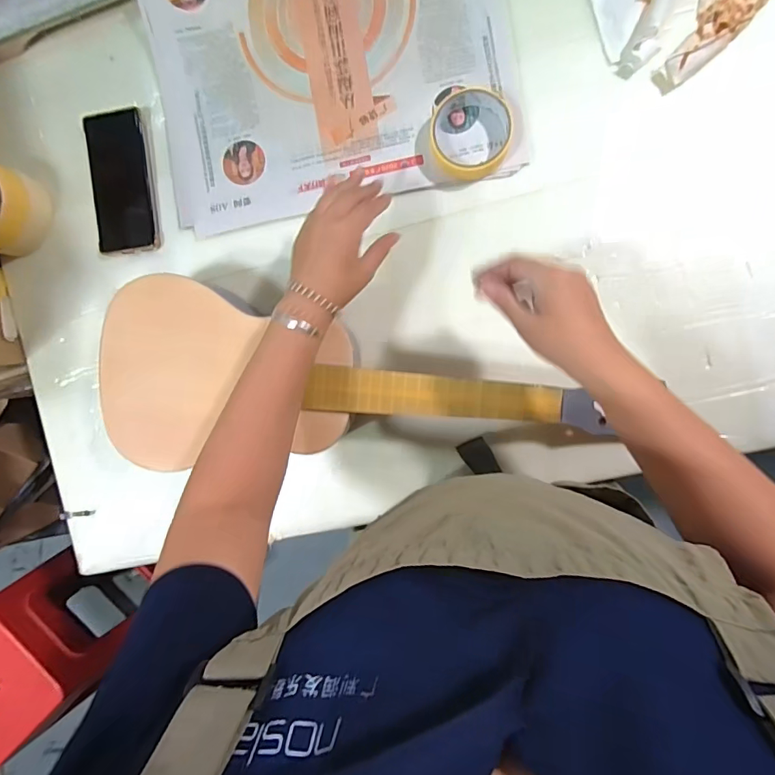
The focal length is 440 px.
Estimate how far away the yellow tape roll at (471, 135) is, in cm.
46.5
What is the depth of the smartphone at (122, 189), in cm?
51.9
